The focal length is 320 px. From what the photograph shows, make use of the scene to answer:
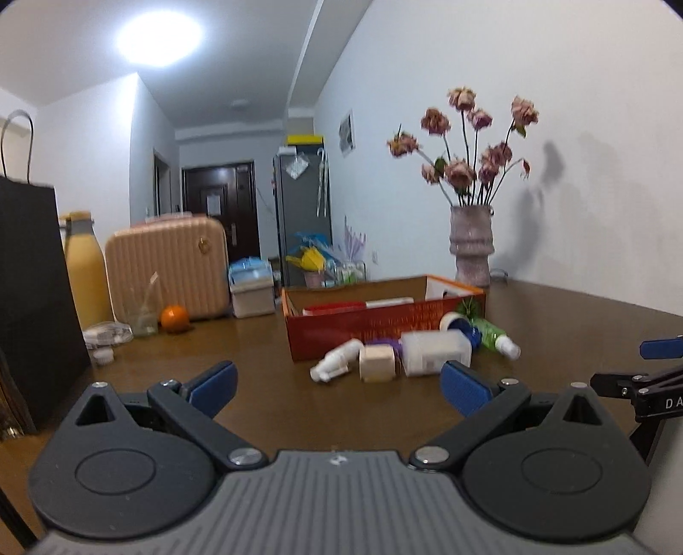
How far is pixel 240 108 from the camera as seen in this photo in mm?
3752

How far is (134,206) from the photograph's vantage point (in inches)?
98.70

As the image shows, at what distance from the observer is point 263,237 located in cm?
492.1

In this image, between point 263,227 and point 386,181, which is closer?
point 386,181

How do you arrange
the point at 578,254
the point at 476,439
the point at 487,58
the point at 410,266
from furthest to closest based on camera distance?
the point at 410,266
the point at 487,58
the point at 578,254
the point at 476,439

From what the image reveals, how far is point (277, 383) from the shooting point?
388 millimetres

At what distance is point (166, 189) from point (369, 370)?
175.15 inches

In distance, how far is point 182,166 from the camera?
4.39 metres

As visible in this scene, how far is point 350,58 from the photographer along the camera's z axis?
2.16m

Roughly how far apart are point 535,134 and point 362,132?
5.332 ft

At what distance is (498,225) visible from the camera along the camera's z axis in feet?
3.33

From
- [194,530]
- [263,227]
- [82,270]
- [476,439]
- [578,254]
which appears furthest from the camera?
[263,227]

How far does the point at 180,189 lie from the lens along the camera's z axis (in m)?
4.41

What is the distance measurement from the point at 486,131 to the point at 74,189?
131.12 inches

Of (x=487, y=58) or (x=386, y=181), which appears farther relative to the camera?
(x=386, y=181)

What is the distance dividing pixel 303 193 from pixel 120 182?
1.91 metres

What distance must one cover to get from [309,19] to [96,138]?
7.408 ft

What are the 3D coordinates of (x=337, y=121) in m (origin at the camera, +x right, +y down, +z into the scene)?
(-0.031, -1.546, 2.736)

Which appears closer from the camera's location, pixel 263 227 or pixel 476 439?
pixel 476 439

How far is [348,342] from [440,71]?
1307 mm

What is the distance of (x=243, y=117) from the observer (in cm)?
406.1

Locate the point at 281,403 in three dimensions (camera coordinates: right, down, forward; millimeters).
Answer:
(-67, 134, 338)

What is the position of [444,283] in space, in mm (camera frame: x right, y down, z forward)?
(215, -2, 636)
